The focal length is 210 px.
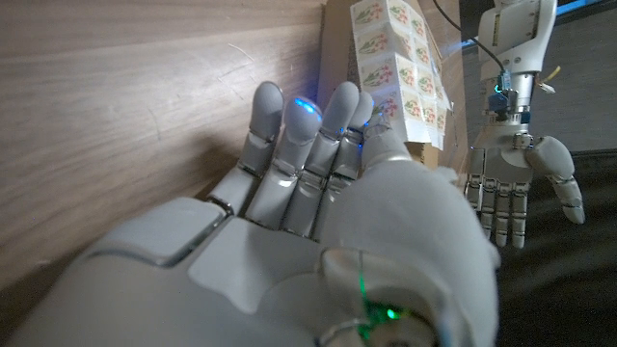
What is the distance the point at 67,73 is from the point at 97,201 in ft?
0.16

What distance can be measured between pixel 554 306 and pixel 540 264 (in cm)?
12.4

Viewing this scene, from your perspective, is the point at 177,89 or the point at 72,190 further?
the point at 177,89

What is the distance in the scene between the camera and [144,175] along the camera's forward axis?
0.11 m

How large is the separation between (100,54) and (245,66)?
73 mm

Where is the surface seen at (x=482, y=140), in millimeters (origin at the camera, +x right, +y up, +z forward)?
(301, 67, 378)

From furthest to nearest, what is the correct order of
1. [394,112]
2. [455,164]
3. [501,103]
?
[455,164] > [501,103] > [394,112]

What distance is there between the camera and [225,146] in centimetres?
13.5

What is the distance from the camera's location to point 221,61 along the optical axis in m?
0.13

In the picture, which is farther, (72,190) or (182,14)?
(182,14)

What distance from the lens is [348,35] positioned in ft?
0.57

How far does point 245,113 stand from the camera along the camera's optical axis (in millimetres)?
145

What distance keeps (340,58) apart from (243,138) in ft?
0.34

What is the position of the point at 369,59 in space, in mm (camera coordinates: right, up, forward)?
(42, 82, 156)

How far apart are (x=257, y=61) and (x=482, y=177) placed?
0.42m

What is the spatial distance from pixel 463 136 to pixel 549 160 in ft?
1.80

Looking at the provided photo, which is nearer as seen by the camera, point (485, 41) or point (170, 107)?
point (170, 107)

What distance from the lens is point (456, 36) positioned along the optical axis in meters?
0.68

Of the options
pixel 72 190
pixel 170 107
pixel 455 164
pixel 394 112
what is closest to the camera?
pixel 72 190

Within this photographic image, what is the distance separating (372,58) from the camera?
155mm

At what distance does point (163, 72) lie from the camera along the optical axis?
0.11 m

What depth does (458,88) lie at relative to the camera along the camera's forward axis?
0.72 metres

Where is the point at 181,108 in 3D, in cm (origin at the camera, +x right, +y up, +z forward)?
(-7.1, 3.7, 11.7)
